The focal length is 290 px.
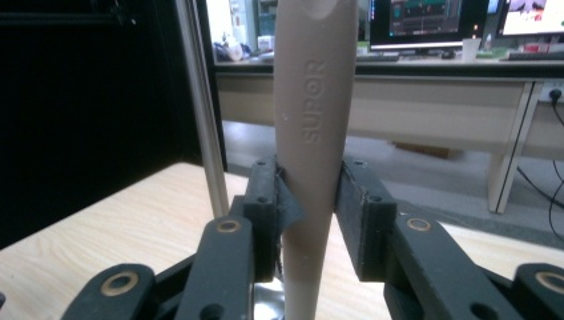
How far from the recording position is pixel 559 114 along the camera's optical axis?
1.24 metres

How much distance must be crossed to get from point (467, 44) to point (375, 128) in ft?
1.91

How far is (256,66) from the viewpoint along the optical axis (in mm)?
1709

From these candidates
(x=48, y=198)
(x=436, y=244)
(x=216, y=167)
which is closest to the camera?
(x=436, y=244)

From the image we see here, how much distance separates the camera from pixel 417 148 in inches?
89.53

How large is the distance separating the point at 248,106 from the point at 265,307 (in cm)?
160.7

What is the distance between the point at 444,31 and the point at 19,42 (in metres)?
1.97

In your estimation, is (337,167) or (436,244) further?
(337,167)

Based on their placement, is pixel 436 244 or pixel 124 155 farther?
pixel 124 155

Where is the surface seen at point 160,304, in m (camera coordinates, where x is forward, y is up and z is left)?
(0.062, -0.031, 0.026)

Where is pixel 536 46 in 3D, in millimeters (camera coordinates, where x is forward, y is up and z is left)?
(1425, 563, -1265)

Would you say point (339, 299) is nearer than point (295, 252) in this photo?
No

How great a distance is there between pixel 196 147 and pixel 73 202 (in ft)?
2.10

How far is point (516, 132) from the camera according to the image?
1319 mm

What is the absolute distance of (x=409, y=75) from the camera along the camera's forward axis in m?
1.41

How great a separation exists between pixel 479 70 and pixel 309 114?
1.50m

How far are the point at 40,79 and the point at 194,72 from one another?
1207 mm

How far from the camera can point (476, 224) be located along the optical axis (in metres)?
1.46

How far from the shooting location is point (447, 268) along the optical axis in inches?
2.19

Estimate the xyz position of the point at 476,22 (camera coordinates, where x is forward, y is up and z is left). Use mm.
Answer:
(1534, 736, -1045)

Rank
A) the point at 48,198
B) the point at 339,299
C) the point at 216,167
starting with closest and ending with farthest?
the point at 216,167
the point at 339,299
the point at 48,198

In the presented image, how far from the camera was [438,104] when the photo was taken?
4.724ft

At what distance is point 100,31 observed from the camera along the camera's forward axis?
1218 mm
